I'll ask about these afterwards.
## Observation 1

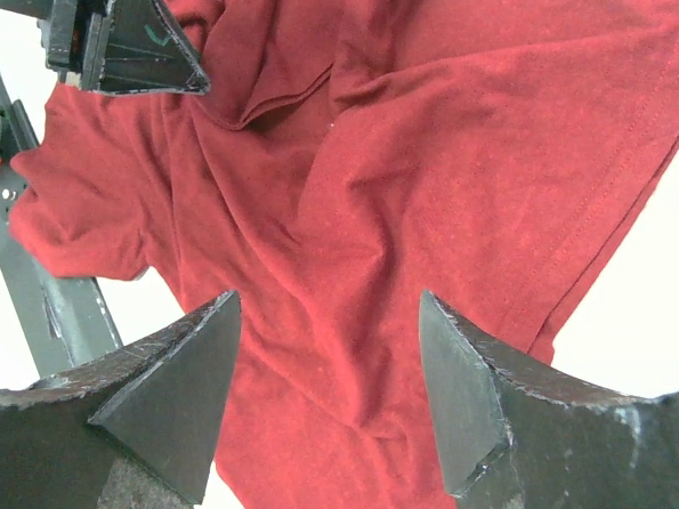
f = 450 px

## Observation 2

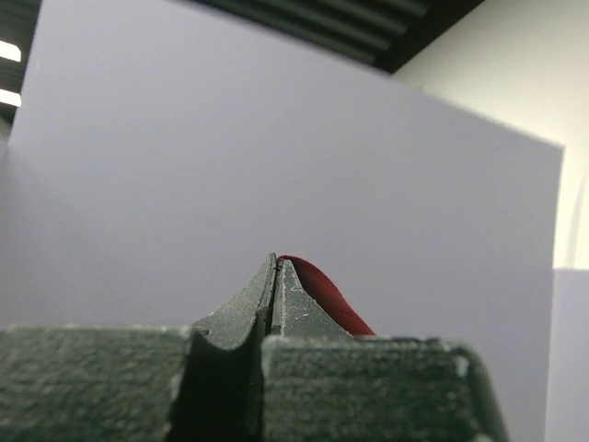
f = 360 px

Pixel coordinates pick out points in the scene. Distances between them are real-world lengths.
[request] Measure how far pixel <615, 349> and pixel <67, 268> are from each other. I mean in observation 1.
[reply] 45.2 centimeters.
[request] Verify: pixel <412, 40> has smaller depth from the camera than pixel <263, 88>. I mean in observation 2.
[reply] No.
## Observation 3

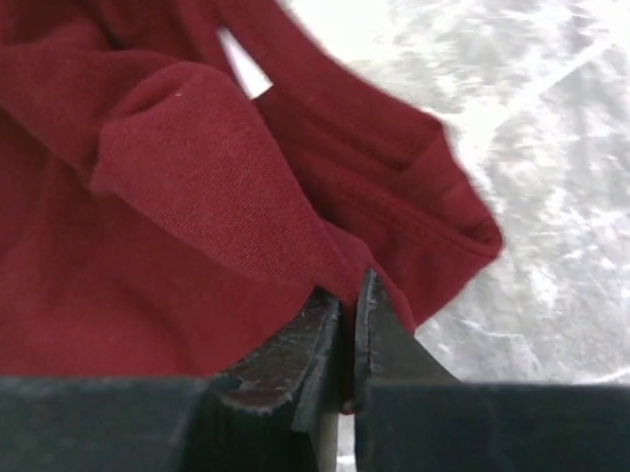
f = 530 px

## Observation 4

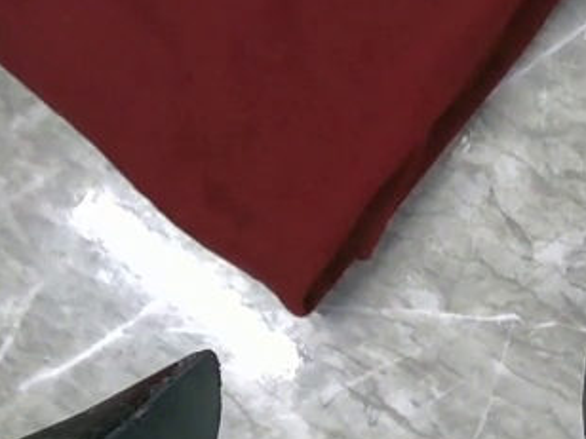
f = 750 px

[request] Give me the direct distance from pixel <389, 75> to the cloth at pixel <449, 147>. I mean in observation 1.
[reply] 5.7 centimeters.
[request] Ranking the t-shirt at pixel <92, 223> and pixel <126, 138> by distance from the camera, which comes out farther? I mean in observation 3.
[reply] The t-shirt at pixel <92, 223>.
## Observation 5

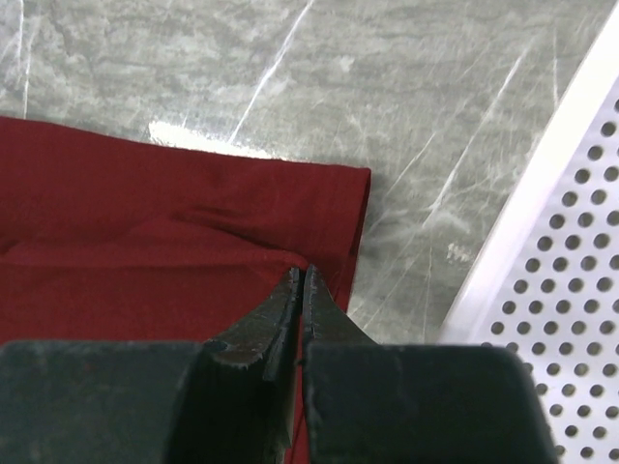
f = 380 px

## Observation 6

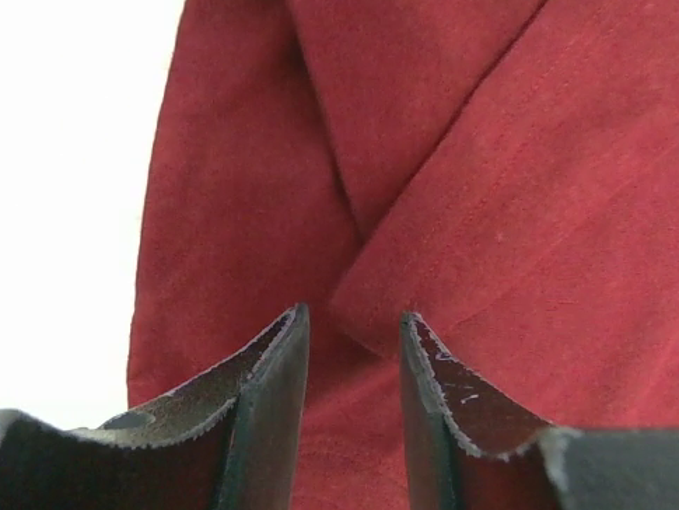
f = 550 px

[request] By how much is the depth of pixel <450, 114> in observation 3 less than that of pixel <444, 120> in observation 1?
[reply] 6.1 centimeters.
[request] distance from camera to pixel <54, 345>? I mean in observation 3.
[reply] 23.3 centimeters.
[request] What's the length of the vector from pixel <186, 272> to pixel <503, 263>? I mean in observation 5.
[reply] 17.9 centimeters.
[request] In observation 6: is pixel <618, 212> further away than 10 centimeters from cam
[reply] Yes.
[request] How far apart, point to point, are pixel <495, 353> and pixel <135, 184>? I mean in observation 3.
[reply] 16.8 centimeters.
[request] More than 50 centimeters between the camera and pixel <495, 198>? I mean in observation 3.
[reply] No.
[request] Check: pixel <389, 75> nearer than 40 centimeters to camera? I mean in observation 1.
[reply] Yes.
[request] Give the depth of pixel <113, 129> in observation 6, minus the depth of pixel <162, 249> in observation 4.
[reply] -19.9 centimeters.
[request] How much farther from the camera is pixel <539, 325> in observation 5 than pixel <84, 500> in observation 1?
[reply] 11.9 centimeters.
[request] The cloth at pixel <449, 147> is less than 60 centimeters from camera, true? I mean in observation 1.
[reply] Yes.
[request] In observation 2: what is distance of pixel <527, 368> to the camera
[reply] 85.2 centimeters.
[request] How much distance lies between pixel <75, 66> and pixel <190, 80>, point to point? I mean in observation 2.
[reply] 18.7 centimeters.
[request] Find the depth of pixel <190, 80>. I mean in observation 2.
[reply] 65.6 centimeters.
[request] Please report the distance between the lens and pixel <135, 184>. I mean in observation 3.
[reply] 17.2 centimeters.
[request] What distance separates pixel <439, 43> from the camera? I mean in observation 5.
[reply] 19.4 centimeters.
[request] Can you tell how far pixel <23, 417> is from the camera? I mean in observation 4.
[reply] 35.6 centimeters.
